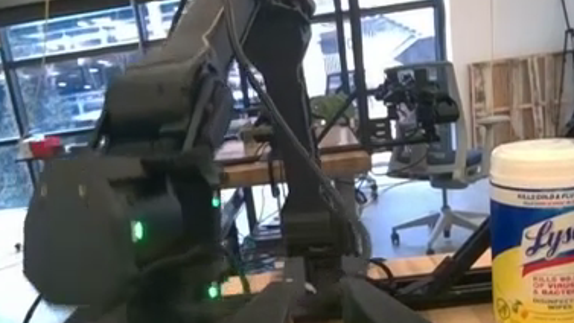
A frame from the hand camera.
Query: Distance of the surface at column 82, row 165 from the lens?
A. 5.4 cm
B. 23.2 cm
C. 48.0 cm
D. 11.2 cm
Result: B
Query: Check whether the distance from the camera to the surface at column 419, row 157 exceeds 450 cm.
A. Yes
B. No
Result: B
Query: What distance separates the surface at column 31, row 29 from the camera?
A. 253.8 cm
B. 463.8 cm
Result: B
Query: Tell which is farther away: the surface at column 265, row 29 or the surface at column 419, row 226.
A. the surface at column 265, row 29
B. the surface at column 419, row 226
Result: B
